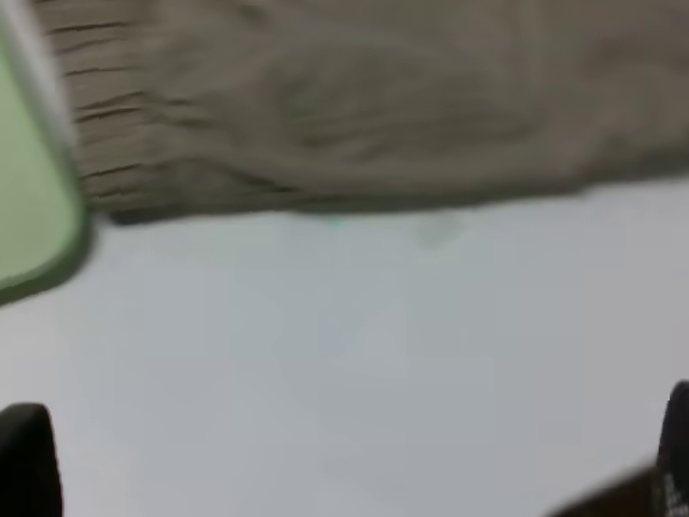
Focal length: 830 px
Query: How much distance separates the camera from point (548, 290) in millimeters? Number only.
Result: 385
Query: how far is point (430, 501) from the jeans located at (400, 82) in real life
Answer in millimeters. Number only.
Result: 193
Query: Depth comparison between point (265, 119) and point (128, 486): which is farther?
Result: point (265, 119)
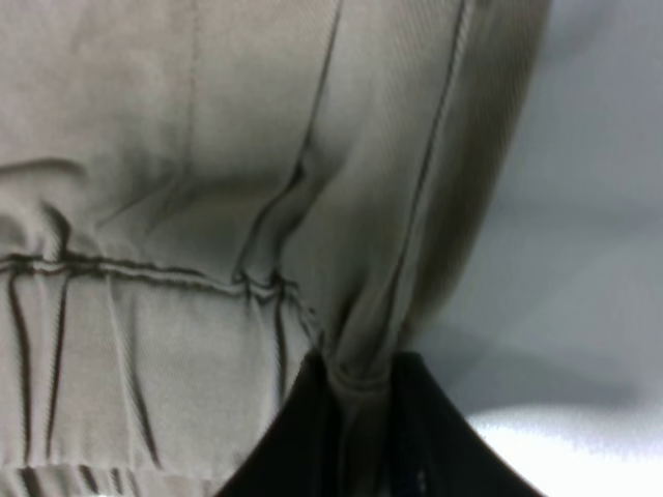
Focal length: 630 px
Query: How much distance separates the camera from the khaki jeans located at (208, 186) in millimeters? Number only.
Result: 144
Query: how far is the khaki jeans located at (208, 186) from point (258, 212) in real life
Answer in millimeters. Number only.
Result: 13
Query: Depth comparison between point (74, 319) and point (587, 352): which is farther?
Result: point (74, 319)
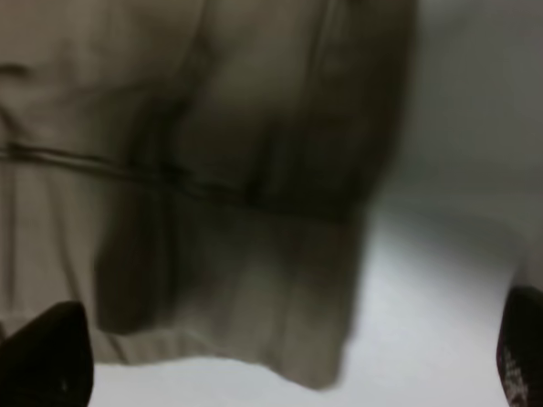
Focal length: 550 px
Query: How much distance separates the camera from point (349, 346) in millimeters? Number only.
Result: 157
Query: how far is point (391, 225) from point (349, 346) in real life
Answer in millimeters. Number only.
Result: 39
